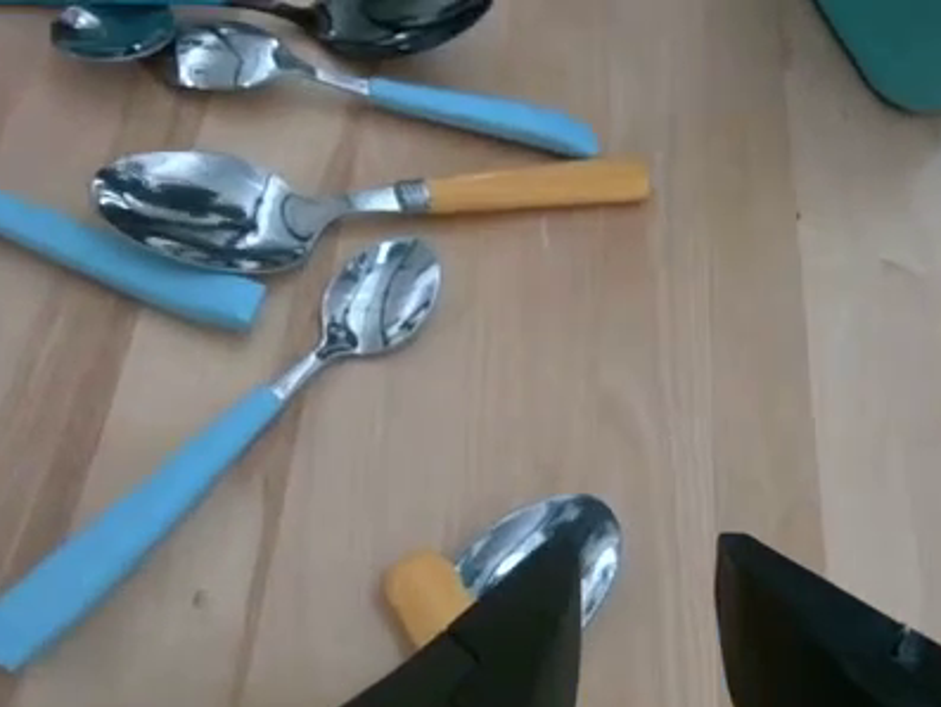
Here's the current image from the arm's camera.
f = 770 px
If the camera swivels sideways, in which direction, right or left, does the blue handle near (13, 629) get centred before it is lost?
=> left
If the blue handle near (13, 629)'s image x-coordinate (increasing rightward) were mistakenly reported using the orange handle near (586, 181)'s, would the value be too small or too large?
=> too large
